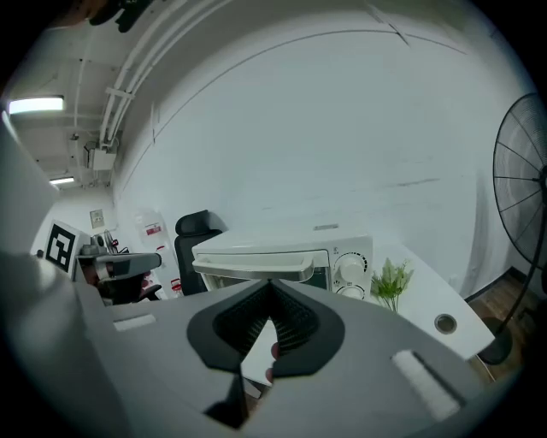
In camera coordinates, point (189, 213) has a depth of 100.3 centimetres.
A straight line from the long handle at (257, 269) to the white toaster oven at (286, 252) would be 5.9 centimetres long.
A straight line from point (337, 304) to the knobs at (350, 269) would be 14.2 centimetres long.
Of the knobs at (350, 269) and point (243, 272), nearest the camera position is the knobs at (350, 269).
